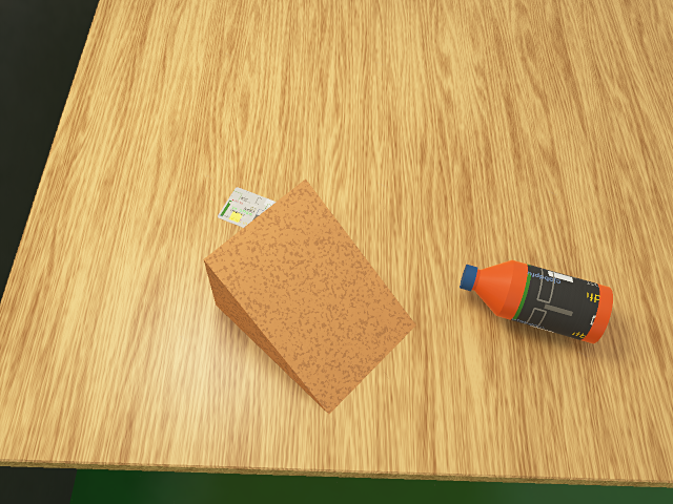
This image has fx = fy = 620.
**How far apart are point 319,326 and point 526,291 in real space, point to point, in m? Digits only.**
0.24

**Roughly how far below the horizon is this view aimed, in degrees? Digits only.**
59

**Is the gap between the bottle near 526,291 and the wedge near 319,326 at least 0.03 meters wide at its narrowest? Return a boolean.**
true

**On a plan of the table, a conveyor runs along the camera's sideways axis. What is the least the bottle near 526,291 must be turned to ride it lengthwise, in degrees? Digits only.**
17

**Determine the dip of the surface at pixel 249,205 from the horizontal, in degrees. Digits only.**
0

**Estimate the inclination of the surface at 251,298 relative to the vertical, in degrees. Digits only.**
60

